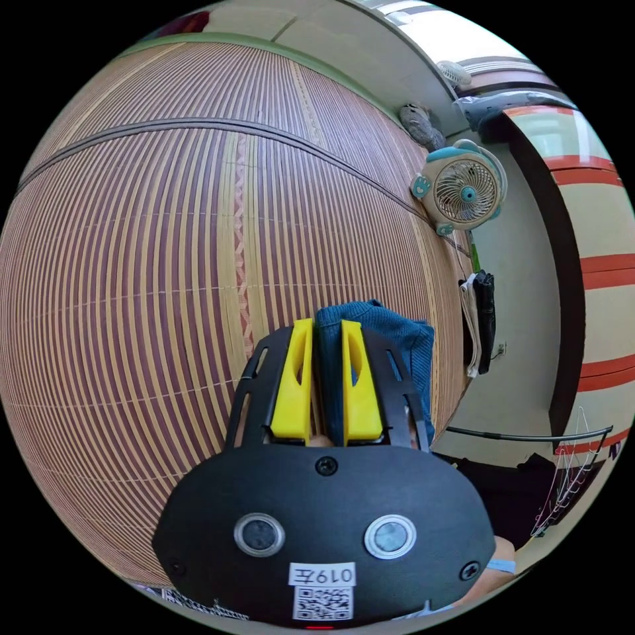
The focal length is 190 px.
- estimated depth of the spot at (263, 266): 215 millimeters
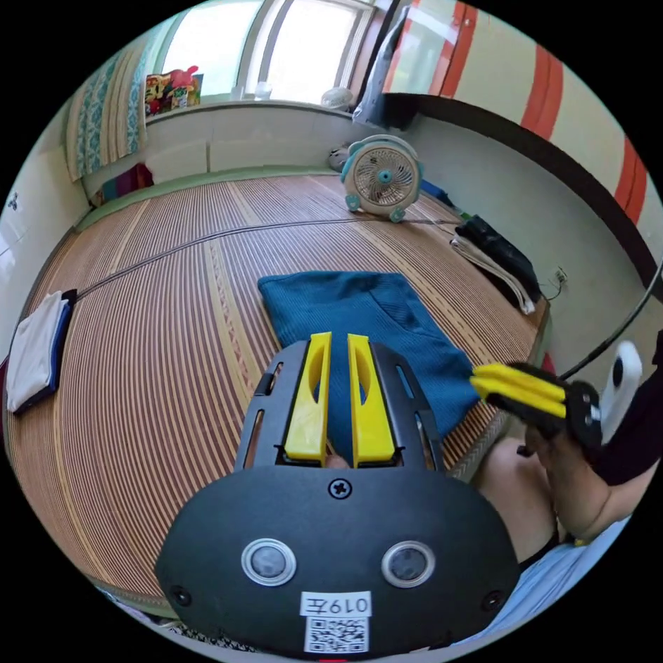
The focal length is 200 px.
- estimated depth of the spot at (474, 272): 746 millimeters
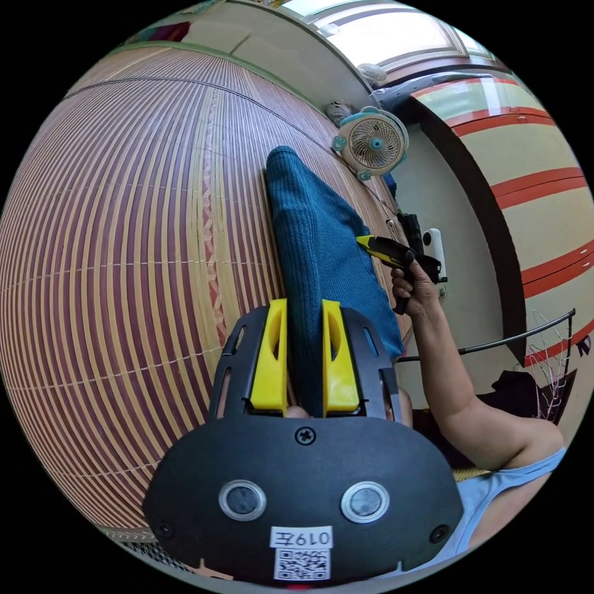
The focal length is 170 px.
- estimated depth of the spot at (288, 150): 245 millimeters
